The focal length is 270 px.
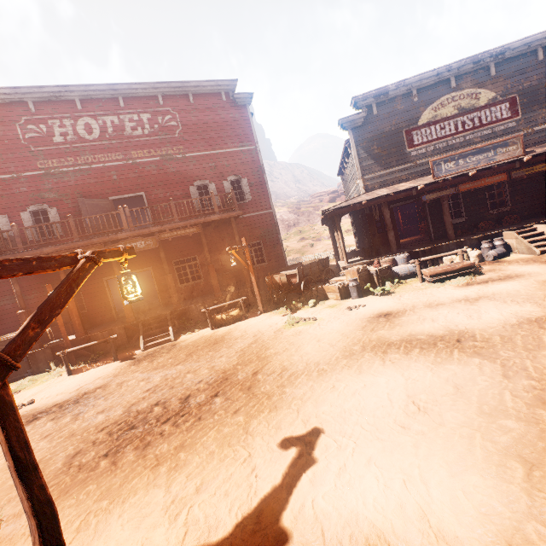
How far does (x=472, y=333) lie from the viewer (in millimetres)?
5496

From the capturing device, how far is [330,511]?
2.64 meters

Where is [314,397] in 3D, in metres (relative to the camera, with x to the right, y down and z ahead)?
(0.70, 2.10, 4.62)

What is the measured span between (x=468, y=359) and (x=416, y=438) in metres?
2.16

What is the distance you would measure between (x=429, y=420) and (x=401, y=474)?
38.1 inches

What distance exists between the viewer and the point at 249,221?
1680 centimetres

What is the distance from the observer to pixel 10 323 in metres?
13.0

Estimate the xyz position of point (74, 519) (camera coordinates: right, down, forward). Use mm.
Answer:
(-2414, 2995, 3322)

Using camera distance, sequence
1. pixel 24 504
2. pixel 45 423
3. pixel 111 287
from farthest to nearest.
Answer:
1. pixel 111 287
2. pixel 45 423
3. pixel 24 504

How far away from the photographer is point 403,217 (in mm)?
21422

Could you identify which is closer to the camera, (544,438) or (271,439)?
(544,438)

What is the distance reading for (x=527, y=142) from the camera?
1277 cm

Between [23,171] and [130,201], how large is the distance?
27.1 ft

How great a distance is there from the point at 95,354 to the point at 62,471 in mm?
8587

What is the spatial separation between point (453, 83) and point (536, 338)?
13.6 metres

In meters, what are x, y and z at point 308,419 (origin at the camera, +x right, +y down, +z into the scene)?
(0.53, 2.20, 4.10)

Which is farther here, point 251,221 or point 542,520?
point 251,221

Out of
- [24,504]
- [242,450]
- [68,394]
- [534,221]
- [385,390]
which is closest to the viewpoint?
[24,504]

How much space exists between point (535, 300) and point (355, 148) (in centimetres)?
1069

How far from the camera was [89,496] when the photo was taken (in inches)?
143

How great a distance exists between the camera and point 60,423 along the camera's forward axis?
605cm

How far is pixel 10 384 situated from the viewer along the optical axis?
1052 centimetres

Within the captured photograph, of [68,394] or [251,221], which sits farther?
[251,221]
